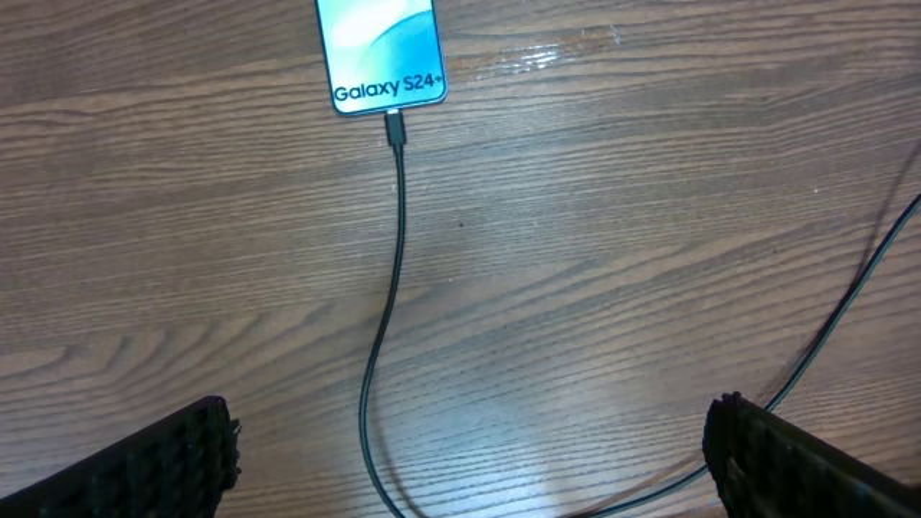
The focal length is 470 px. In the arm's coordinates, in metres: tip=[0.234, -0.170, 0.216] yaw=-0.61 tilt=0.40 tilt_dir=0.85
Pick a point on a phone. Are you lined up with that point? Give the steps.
Phone: pixel (382, 45)
Going straight down, the gripper lands at: (445, 289)
Error right in the picture ~ -0.041 m
Error up in the picture ~ 0.158 m
Picture right, in the arm's axes = (cos(yaw), sin(yaw)) = (cos(-0.61), sin(-0.61)) = (0.820, -0.573)
Picture up, in the arm's axes = (-sin(yaw), cos(yaw)) = (0.573, 0.820)
Move = error right * picture right + error up * picture up = -0.041 * (0.820, -0.573) + 0.158 * (0.573, 0.820) = (0.057, 0.153) m
Target = tip + move = (0.234, -0.170) + (0.057, 0.153) = (0.291, -0.017) m
Distance to move = sqrt(0.057**2 + 0.153**2) = 0.163 m
Lined up (within 0.02 m)? 0.163 >= 0.02, so no
